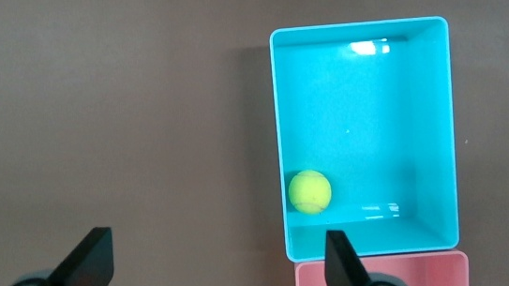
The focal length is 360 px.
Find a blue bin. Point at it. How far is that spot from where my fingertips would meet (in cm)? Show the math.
Where the fingertips would meet: at (222, 238), depth: about 16.4 cm
Blue bin: at (366, 115), depth: about 58.9 cm
Ahead = object depth - fingertip depth = 58.9 - 16.4 = 42.5 cm
Right of the fingertips: about 20.6 cm
Down from the fingertips: about -4.5 cm
Total distance = sqrt(ahead^2 + right^2 + down^2) = sqrt(42.5^2 + 20.6^2 + (-4.5)^2) = 47.4 cm
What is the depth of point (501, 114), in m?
0.59
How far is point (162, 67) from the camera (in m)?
0.58
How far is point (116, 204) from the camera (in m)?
0.59
